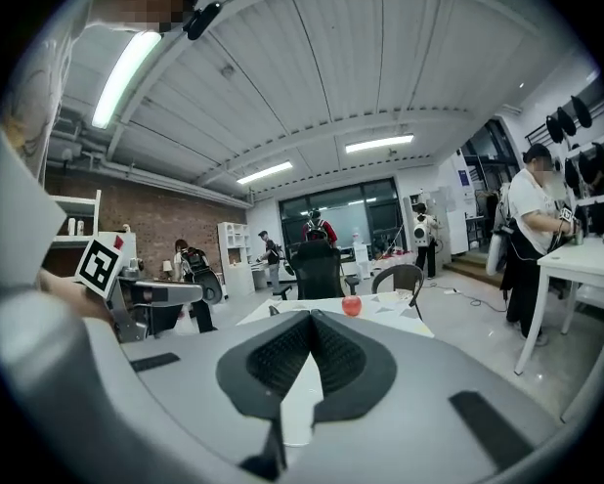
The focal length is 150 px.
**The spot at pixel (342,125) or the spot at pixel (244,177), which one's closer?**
The spot at pixel (342,125)

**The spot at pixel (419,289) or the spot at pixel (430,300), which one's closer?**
The spot at pixel (419,289)

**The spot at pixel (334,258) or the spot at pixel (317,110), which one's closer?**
The spot at pixel (334,258)

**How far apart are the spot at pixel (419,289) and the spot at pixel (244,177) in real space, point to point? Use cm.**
318cm

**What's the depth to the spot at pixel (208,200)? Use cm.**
337cm

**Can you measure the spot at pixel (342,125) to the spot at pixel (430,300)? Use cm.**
292cm

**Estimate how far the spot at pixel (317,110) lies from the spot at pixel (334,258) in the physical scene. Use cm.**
206cm

